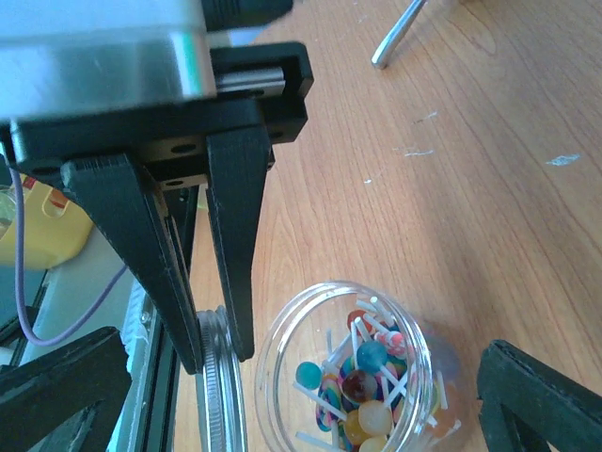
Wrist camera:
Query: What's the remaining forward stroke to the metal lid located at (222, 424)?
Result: 6 mm
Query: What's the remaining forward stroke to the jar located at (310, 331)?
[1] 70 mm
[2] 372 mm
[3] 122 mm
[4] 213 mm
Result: [3]
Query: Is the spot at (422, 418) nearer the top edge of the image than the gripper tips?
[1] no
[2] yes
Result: [1]
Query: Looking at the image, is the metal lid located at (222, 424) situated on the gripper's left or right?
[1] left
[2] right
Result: [1]
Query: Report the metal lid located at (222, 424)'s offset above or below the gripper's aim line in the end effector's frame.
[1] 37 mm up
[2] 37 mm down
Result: [2]
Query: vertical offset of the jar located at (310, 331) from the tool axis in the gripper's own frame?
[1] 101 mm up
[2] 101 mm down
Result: [2]
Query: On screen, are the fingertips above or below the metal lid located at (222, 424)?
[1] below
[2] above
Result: [2]
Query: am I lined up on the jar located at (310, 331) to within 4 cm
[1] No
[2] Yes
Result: [1]
